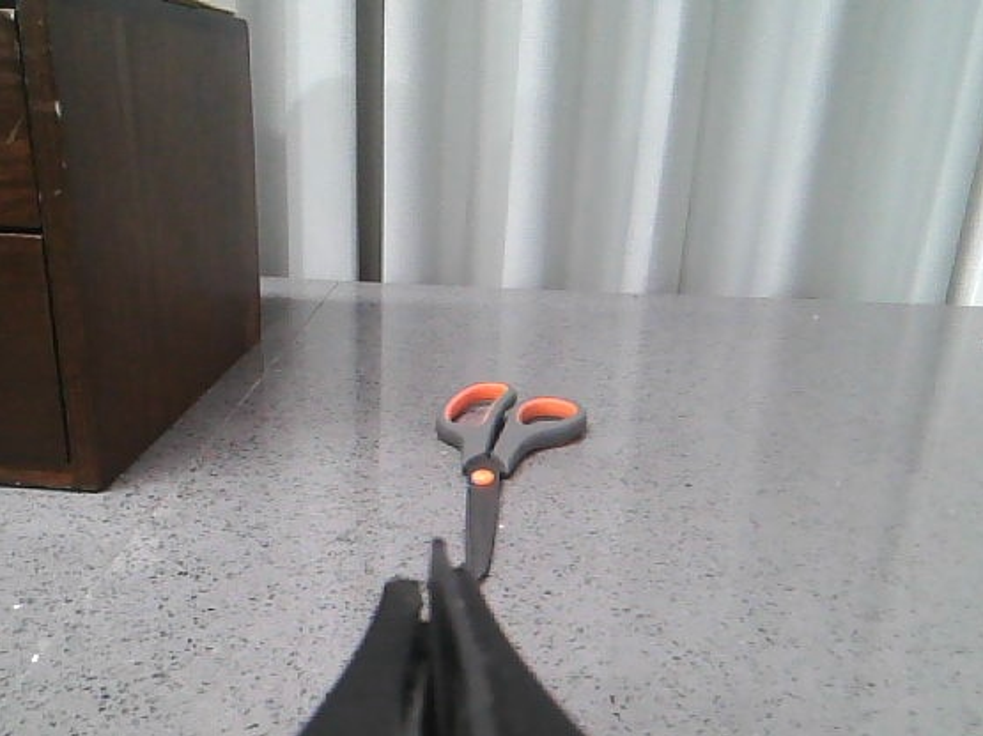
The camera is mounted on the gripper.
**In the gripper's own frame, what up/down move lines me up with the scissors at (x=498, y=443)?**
10.0cm down

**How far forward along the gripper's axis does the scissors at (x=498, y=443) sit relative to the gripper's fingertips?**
Approximately 30.3cm

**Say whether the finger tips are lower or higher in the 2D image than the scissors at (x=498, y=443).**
Lower

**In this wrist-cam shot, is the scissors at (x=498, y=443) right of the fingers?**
Yes

